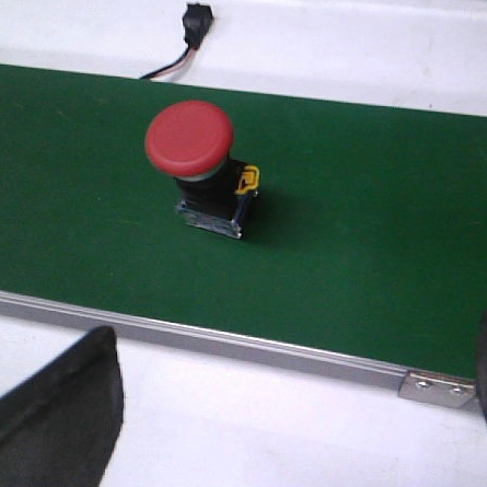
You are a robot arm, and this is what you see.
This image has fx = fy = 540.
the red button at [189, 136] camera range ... 8.5in.
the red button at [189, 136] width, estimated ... 1.4in.
